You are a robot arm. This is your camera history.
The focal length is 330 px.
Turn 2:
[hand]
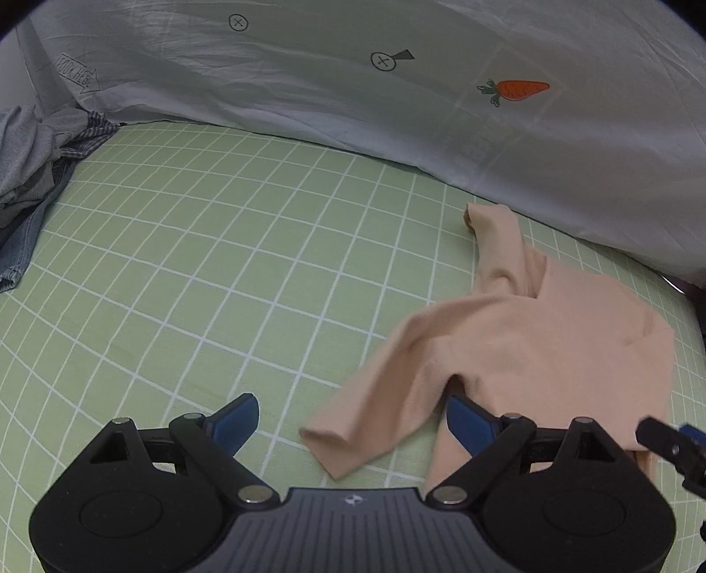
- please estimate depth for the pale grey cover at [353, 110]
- Approx. 13.2 inches.
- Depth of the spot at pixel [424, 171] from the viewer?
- Approx. 14.3 inches.
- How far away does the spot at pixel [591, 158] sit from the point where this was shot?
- Approx. 10.2 inches.
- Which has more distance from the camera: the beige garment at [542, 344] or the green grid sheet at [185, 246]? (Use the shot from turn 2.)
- The green grid sheet.
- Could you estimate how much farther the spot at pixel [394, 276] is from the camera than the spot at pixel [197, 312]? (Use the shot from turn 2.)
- Approx. 1.6 inches.
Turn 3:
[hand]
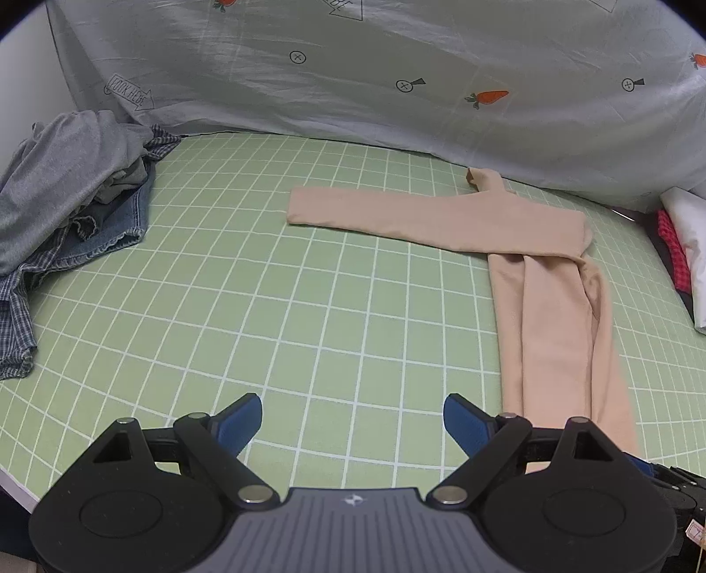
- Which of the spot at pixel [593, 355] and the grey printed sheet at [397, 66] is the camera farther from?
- The grey printed sheet at [397, 66].
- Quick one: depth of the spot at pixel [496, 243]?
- Approx. 14.8 inches.
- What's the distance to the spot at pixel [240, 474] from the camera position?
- Approx. 2.6 inches.
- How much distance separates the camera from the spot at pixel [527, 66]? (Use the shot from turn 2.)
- Approx. 8.3 inches.
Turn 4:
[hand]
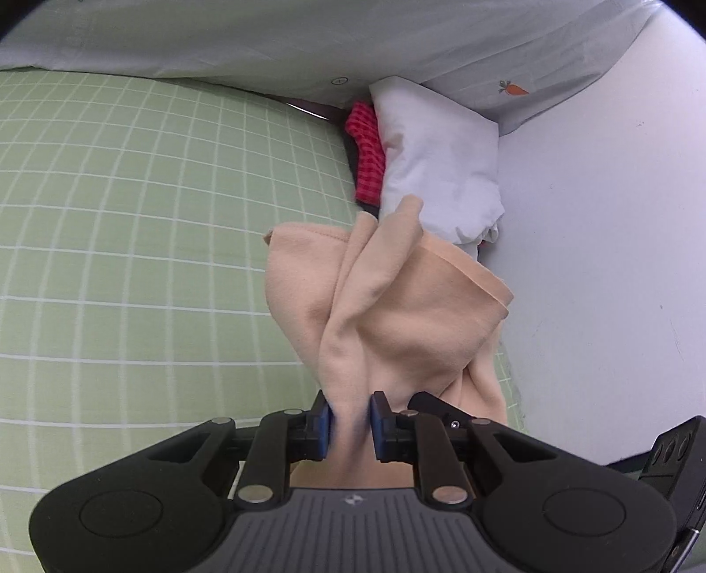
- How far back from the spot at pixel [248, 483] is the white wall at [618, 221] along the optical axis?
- Approx. 12.5 inches.
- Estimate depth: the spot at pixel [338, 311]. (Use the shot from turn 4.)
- Approx. 5.2 inches.
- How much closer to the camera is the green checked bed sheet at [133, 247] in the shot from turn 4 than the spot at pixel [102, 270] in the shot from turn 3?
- 3.7 inches.
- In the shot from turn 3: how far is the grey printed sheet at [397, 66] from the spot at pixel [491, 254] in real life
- Approx. 13.5 inches.
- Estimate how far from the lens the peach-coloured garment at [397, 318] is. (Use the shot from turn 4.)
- Approx. 5.7 inches.
